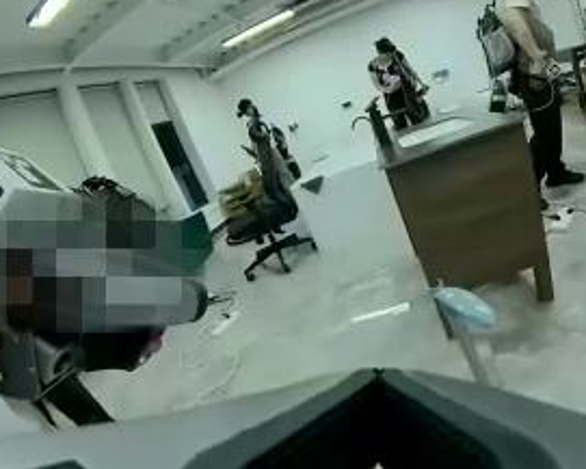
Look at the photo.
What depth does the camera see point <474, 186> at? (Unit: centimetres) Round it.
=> 91 centimetres
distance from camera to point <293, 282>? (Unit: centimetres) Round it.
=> 234 centimetres
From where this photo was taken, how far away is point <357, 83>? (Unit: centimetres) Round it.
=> 456 centimetres
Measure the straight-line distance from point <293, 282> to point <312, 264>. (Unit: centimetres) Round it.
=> 21 centimetres
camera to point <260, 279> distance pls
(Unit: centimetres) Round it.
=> 266 centimetres
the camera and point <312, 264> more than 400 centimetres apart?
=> no
